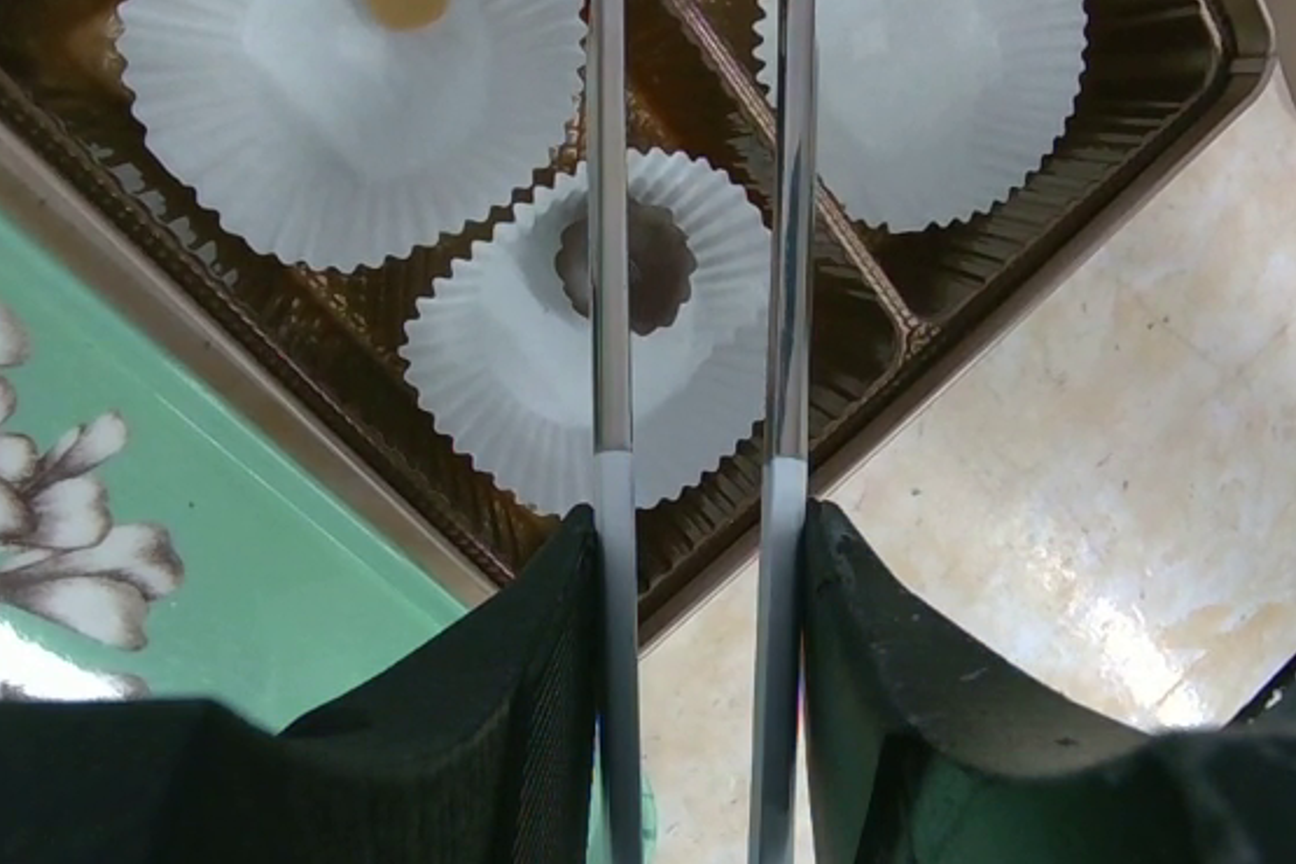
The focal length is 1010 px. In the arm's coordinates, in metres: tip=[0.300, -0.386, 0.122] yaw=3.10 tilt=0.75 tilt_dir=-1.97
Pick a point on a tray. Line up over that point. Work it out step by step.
Tray: at (10, 1)
Going straight down, the gripper lands at: (592, 421)
Offset right in the image ~ -0.096 m
Offset up in the image ~ 0.077 m
Image right, in the arm's axes = (cos(yaw), sin(yaw)) = (cos(3.10), sin(3.10)) = (-0.999, 0.042)
Image up, in the arm's axes = (-sin(yaw), cos(yaw)) = (-0.042, -0.999)
Move = offset right * image right + offset up * image up = -0.096 * (-0.999, 0.042) + 0.077 * (-0.042, -0.999) = (0.093, -0.081) m
Target = tip + move = (0.300, -0.386) + (0.093, -0.081) = (0.393, -0.467) m
Length of the move = sqrt(0.093**2 + (-0.081)**2) = 0.123 m
Lined up before the move (within 0.02 m)? 0.123 >= 0.02, so no
